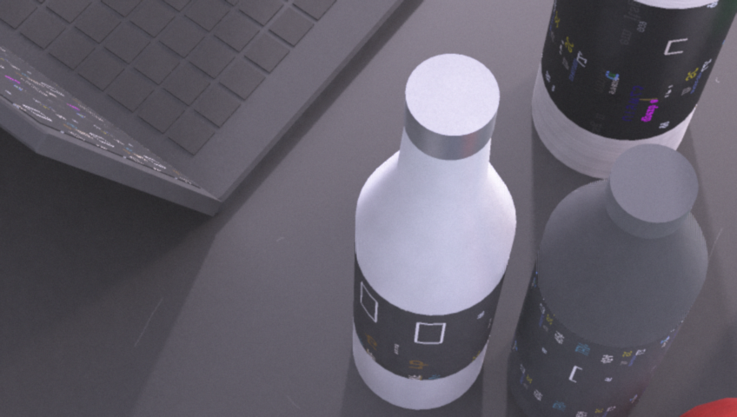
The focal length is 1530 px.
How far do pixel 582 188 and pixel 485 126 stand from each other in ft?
0.340

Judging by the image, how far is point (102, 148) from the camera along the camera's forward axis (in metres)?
0.592

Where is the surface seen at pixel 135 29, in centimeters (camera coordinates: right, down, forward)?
(-11.5, -8.8, 75.2)

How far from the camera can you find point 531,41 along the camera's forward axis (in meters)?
0.767

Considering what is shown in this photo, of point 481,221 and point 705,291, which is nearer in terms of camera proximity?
point 481,221

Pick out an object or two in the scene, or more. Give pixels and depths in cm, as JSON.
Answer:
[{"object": "bottle", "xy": [433, 241], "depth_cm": 54.0}]

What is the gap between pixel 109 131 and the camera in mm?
674

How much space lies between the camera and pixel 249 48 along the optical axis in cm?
74.8

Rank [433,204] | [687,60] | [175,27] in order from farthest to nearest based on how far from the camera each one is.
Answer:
1. [175,27]
2. [687,60]
3. [433,204]

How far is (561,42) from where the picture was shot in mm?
666

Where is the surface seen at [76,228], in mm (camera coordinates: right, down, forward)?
(-137, 9, 718)

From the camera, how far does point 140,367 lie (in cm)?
68.9

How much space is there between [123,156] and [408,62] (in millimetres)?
196

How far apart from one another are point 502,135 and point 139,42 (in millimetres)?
183

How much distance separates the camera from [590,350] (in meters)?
0.583

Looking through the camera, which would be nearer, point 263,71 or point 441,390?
point 441,390

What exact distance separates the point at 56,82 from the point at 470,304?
0.266 m

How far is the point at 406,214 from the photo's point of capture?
1.760 feet
